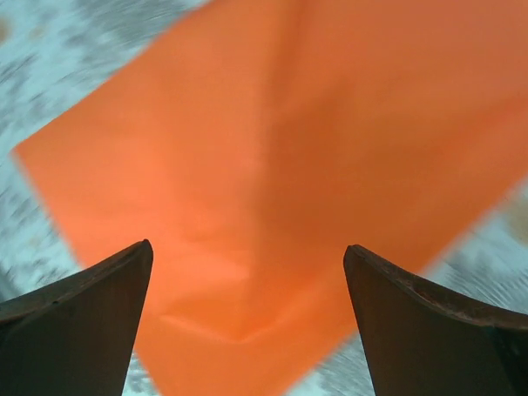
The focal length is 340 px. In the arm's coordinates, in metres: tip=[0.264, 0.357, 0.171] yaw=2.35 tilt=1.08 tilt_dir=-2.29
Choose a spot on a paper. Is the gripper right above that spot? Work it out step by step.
Paper: at (302, 131)
Going straight down, the gripper lands at: (273, 266)
Gap right in the image ≈ 0.028 m
Gap up in the image ≈ 0.121 m
Image right, in the arm's axes = (cos(yaw), sin(yaw)) = (cos(2.35), sin(2.35)) = (-0.703, 0.711)
Image up, in the arm's axes = (-sin(yaw), cos(yaw)) = (-0.711, -0.703)
Move = gap right × image right + gap up × image up = 0.028 × (-0.703, 0.711) + 0.121 × (-0.711, -0.703) = (-0.106, -0.065) m
Goal = tip + move = (0.264, 0.357) + (-0.106, -0.065) = (0.158, 0.292) m
Length of the move = √((-0.106)² + (-0.065)²) = 0.124 m
Lined up (within 0.02 m)? 0.124 ≥ 0.02, so no
